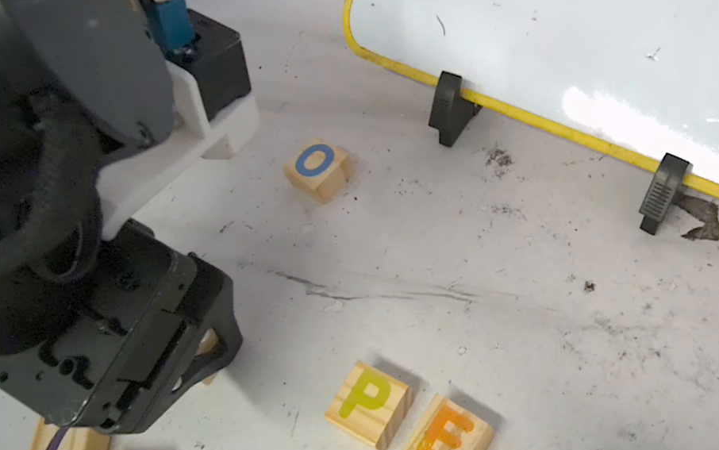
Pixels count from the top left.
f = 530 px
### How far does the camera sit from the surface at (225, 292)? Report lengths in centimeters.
~24.1cm

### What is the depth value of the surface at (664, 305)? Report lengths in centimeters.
~23.7cm

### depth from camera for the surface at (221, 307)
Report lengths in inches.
~9.5in

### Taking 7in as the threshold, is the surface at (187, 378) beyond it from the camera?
yep

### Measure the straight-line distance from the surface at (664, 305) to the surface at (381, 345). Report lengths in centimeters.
~14.7cm

